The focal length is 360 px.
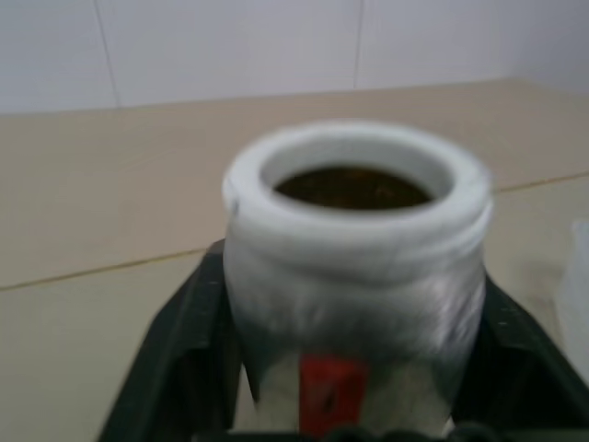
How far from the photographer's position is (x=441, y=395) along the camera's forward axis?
2.52 inches

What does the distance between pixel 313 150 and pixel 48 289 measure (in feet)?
0.619

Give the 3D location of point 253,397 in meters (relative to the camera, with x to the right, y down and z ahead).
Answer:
(-0.008, 0.035, 0.072)

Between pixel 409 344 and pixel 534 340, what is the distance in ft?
0.074

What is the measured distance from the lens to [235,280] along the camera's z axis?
61mm

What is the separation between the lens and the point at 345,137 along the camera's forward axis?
0.067 meters

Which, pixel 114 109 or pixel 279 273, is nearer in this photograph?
pixel 279 273

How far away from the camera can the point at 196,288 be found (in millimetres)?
68

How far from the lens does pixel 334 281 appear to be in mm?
54

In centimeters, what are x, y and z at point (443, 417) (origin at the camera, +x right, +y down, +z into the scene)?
(2.8, 3.7, 6.7)

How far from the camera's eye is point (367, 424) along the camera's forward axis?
6.3 cm

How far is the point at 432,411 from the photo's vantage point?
6.5 cm

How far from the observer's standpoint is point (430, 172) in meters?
0.064

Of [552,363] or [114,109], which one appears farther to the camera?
[114,109]

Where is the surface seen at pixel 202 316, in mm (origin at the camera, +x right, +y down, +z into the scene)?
(-16, 16, 63)

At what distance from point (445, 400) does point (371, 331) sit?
24 mm

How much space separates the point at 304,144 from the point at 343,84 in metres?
0.629

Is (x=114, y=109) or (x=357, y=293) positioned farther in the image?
(x=114, y=109)

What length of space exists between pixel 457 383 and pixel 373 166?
43 mm

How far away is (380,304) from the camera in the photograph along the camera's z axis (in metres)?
0.055
